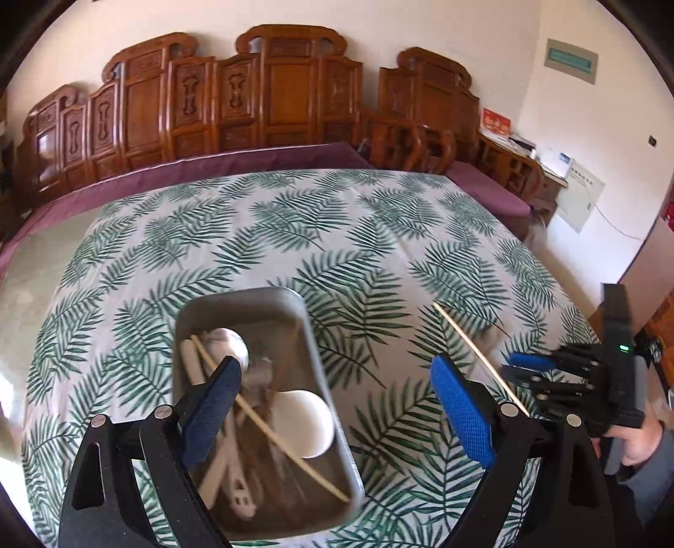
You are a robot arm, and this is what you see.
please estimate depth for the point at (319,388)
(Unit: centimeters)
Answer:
23
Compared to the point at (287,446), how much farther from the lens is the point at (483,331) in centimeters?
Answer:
13
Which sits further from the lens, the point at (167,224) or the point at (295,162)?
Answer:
point at (295,162)
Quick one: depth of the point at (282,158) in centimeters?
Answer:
92
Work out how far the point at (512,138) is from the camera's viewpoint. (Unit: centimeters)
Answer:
127
